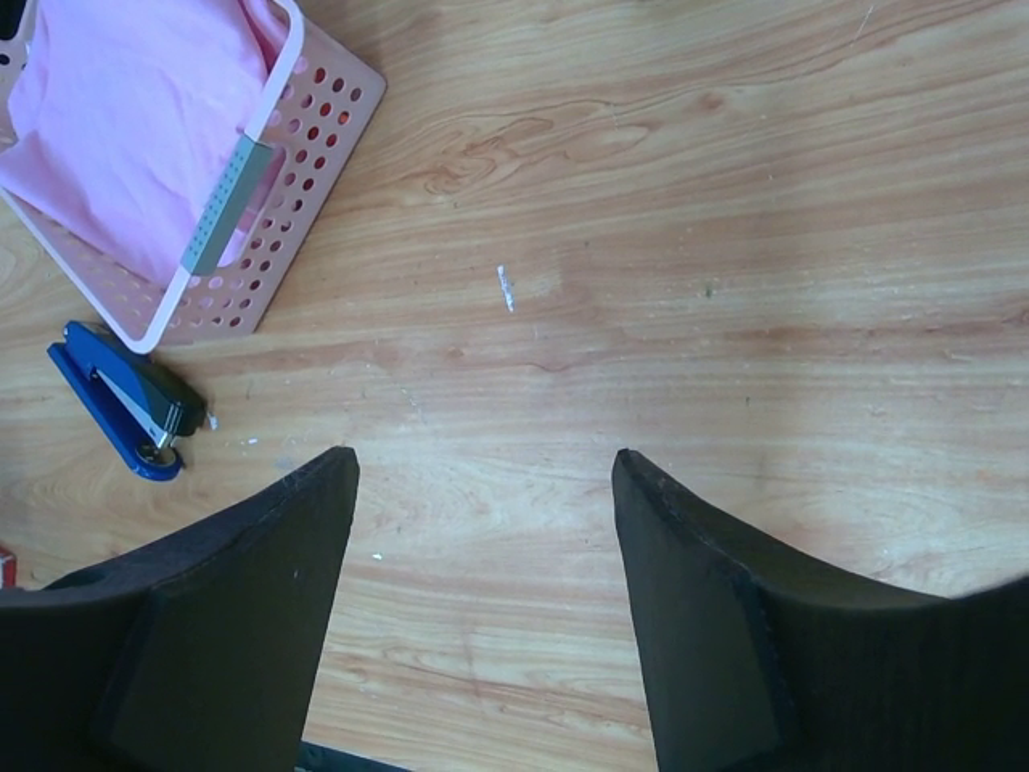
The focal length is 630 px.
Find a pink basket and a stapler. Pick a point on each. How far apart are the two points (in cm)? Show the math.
Pink basket: at (323, 95), depth ≈ 33.4 cm
Stapler: at (140, 402), depth ≈ 44.6 cm
Gap across the image ≈ 23.6 cm
Depth gap = 44.6 - 33.4 = 11.2 cm
Total distance = √(gap across the image² + depth gap²) = √(23.6² + 11.2²) = 26.1 cm
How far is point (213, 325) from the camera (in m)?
0.392
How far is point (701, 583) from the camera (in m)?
0.083
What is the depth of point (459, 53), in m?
0.349
